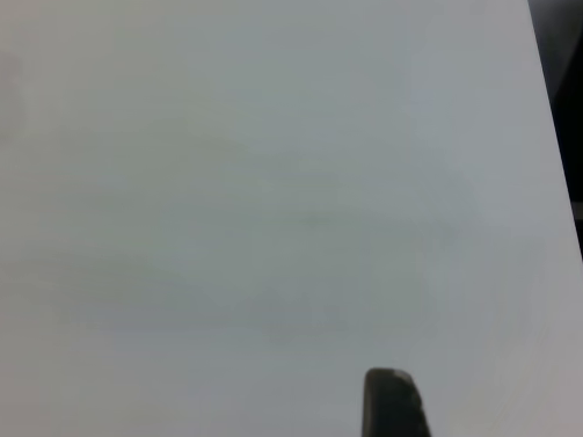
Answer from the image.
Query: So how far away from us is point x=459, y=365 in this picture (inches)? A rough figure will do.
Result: Around 19 in.
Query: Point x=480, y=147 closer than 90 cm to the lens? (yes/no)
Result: yes
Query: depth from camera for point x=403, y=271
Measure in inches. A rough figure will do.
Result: About 21 in from the camera.
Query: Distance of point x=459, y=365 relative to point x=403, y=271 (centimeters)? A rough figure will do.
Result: That's roughly 8 cm.
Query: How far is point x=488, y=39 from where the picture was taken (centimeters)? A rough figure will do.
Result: Maybe 66 cm.
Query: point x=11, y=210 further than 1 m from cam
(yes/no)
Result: no
